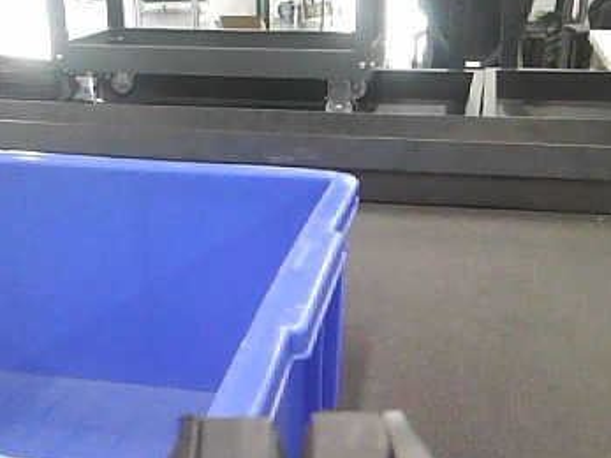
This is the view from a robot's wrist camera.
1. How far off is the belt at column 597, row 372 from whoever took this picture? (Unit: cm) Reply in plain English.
In camera coordinates, the belt at column 597, row 372 has a depth of 65.1 cm.
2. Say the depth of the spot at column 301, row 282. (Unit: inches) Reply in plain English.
The camera sees the spot at column 301, row 282 at a depth of 15.7 in.
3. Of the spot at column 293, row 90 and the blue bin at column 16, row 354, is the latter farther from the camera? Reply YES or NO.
NO
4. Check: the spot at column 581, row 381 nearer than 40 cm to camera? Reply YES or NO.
NO
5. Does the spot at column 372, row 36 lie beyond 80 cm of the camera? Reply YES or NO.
YES
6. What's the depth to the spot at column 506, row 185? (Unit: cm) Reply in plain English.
From where the picture was taken, the spot at column 506, row 185 is about 97.1 cm away.
